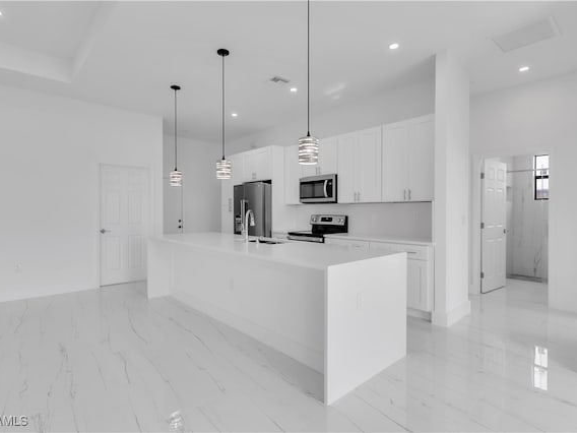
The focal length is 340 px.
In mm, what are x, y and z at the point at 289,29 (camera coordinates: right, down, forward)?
(4, -1684, 3083)

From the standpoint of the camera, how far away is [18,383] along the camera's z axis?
228 cm

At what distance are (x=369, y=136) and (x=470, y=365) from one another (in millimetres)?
2908

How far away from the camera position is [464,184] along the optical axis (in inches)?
156

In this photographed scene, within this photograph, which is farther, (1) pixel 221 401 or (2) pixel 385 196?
(2) pixel 385 196

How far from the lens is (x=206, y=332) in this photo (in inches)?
129

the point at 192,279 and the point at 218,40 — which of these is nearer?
the point at 218,40

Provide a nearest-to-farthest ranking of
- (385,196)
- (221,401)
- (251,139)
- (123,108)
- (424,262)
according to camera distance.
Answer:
(221,401) < (424,262) < (385,196) < (123,108) < (251,139)

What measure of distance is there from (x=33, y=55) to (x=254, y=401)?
4.66m

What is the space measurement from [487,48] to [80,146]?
5.33m

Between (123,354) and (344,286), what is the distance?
192 cm

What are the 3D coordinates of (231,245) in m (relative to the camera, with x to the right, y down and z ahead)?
(-0.55, 0.28, 3.23)

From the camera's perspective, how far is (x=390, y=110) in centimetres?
473

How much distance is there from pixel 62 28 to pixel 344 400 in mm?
4366

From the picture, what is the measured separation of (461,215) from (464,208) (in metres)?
0.14

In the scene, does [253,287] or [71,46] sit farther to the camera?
[71,46]

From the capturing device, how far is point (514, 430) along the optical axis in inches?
72.9

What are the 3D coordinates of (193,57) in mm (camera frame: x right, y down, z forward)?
(-1008, -1686, 3600)

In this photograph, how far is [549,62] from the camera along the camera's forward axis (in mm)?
3721

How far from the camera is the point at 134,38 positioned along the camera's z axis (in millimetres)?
3201

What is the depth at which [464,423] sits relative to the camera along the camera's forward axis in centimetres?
191

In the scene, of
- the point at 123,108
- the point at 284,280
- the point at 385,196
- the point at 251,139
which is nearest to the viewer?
the point at 284,280

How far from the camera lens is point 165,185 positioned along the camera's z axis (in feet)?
23.2
